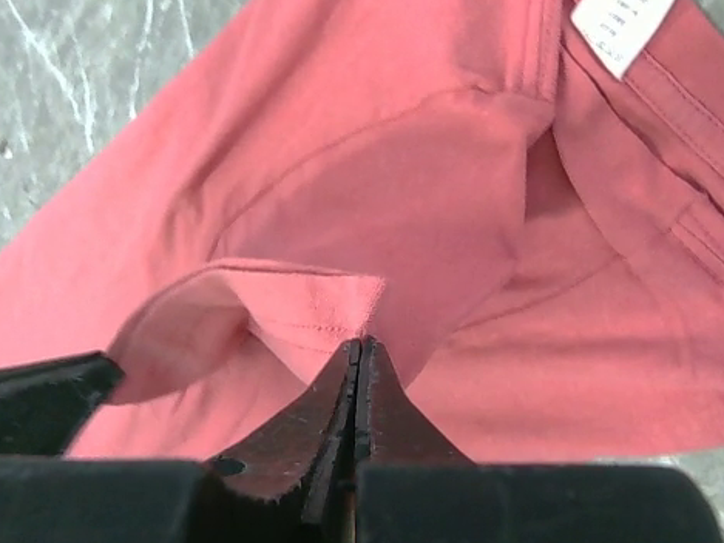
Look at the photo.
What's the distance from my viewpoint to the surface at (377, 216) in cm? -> 24.7
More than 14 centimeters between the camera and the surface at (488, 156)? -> yes
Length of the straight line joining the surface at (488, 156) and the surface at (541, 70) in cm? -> 3.3
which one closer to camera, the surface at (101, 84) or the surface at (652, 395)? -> surface at (652, 395)
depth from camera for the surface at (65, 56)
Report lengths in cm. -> 38.1
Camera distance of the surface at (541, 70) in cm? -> 20.3
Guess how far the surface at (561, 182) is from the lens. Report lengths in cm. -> 21.6
